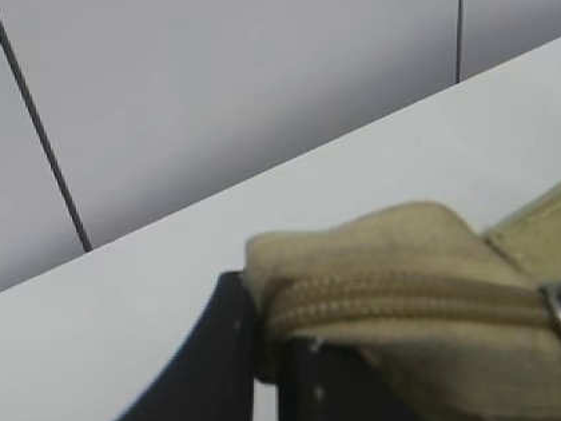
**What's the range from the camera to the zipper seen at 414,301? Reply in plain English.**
It's about 10.1 cm away.

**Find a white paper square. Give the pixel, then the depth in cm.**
This image doesn't seem to have a white paper square in it.

